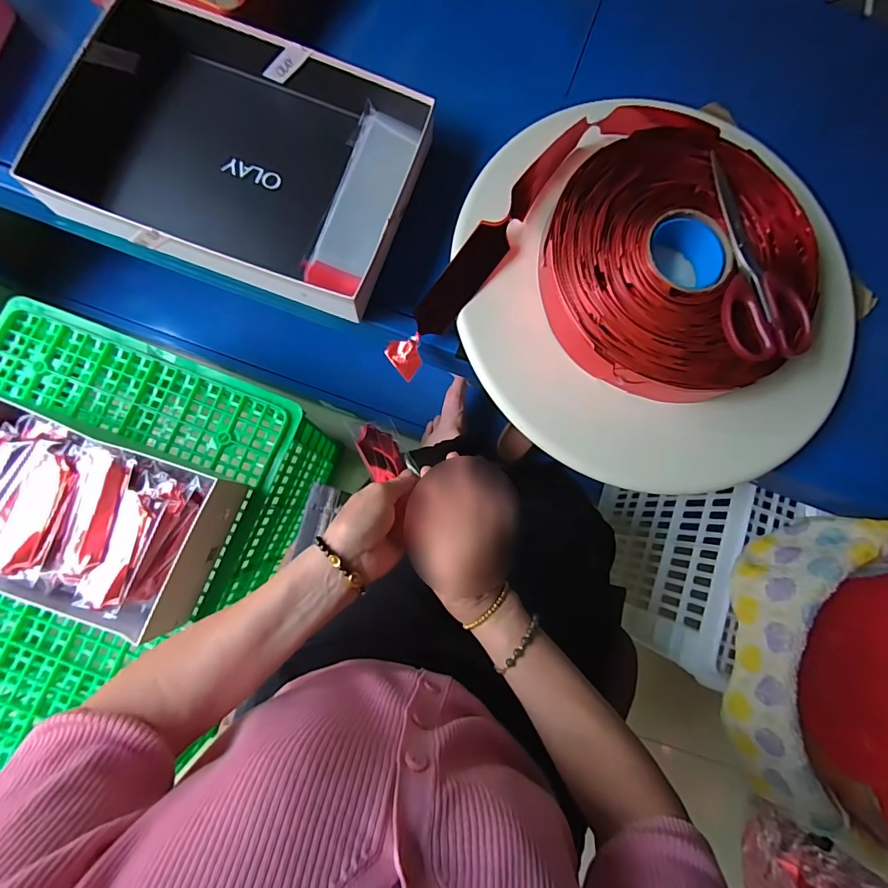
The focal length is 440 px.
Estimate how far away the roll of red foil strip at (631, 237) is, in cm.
41.1
